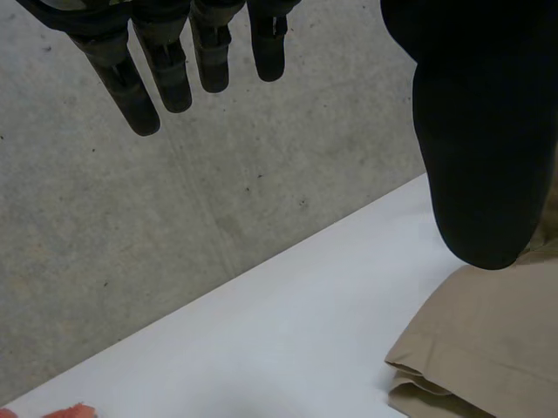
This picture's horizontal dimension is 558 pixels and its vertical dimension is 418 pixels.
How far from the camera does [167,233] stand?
0.631m

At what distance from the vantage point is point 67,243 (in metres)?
0.556

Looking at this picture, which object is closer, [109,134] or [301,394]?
[301,394]

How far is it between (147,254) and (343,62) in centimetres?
62.7

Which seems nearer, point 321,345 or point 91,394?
point 321,345

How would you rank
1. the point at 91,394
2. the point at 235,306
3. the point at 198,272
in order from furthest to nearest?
the point at 198,272 → the point at 235,306 → the point at 91,394

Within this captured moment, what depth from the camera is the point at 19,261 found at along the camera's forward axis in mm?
526

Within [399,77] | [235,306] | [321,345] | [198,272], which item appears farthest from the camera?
[399,77]

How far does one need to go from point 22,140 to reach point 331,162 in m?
0.594

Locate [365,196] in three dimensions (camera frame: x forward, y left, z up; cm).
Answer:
(85.8, -21.5, 3.9)

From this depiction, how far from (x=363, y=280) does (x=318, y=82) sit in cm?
52.0

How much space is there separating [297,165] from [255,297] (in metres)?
0.334

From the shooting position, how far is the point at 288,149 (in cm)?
75.4

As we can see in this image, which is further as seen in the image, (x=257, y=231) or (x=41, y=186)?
(x=257, y=231)

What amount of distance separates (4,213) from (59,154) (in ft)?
0.392

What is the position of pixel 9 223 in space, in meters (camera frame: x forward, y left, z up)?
(0.520, 0.415, -0.017)

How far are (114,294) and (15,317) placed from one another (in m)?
0.140

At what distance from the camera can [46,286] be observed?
1.777 ft

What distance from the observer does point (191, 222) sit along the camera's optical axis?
0.652 m

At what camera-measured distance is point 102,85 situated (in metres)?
0.583

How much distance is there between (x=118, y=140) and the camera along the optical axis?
1.947 ft

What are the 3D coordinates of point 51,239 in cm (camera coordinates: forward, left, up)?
(54.5, 36.7, -4.3)

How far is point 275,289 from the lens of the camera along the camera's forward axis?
53.9 cm
